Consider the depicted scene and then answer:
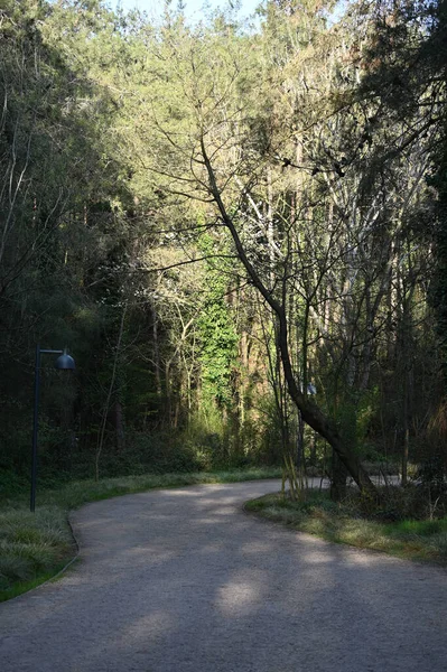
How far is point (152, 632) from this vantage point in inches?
241

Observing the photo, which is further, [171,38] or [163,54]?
[163,54]

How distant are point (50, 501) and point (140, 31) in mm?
21277

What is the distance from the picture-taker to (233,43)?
20.2 meters

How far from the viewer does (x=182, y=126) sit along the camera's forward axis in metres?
24.3

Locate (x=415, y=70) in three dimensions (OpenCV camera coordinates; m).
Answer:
(2.27, -3.15, 10.12)

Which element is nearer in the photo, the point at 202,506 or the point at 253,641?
the point at 253,641

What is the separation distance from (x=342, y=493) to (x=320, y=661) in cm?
999

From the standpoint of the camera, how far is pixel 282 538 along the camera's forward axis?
11836mm

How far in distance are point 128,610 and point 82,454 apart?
19.8 m

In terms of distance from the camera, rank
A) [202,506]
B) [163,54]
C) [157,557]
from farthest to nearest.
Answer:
[163,54]
[202,506]
[157,557]

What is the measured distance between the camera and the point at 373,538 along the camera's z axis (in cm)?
1085

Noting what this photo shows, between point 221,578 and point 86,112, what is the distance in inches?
845

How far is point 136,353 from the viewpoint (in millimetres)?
29938

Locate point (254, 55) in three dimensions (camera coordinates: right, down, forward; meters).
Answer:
(0.68, -6.11, 18.61)

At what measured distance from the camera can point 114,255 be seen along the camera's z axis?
29016 mm

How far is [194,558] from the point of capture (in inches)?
394

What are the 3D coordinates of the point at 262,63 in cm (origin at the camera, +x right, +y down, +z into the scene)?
(84, -585, 1833)

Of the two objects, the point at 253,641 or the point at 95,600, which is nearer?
the point at 253,641

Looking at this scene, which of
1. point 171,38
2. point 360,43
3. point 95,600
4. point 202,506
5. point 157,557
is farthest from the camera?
point 171,38

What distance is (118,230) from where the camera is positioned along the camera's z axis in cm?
2805

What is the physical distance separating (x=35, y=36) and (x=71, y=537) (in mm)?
15959

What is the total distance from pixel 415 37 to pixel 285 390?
316 inches
